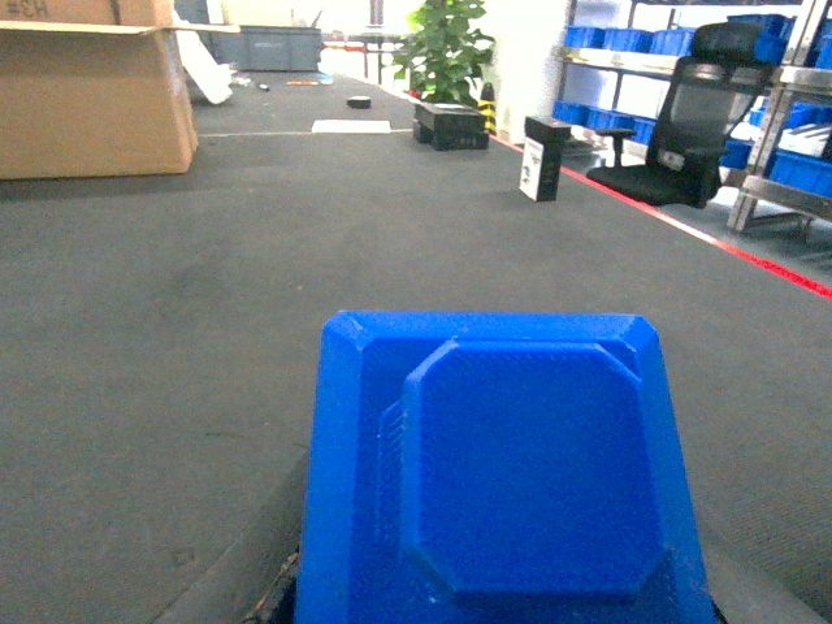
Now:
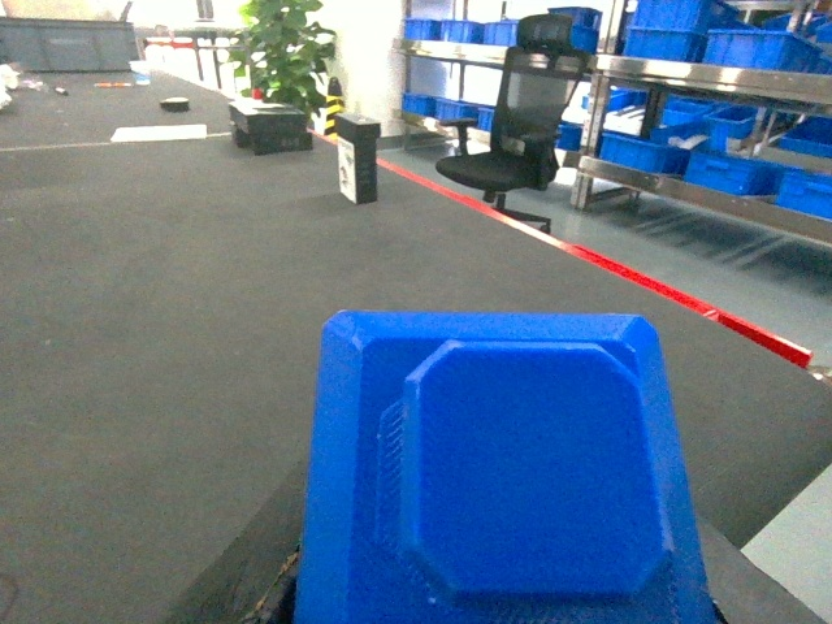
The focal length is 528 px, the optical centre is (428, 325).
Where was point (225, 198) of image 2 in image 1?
[416, 186]
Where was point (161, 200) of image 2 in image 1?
[362, 184]
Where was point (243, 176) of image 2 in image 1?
[429, 168]
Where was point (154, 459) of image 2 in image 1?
hidden
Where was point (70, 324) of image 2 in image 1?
[310, 277]
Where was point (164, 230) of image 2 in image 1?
[369, 209]
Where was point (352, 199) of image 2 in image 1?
[532, 197]
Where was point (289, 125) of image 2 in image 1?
[469, 125]
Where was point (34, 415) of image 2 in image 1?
[299, 342]
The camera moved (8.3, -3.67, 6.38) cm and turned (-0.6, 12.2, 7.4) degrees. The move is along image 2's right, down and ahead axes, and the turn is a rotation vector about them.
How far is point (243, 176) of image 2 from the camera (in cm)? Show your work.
Same point in image 1: (429, 168)
Lens distortion: small
Without the rotation = (429, 168) rotated by (0.6, -12.2, -7.4) degrees = (294, 166)
Shift in x = 294 - 243 = 51 px
Pixels from centre = 294 - 428 = -134 px
Depth = (focal length * move right - pixels from centre * move ahead) / shift = (528 * 8.3 - (-134) * 6.38) / 51 = (4382.4 - (-854.92)) / 51 = 5237.32 / 51 = 102.7 cm
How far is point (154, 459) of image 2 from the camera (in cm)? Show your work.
Same point in image 1: hidden, so can't triangulate
Depth by eye ~ 37.8 cm
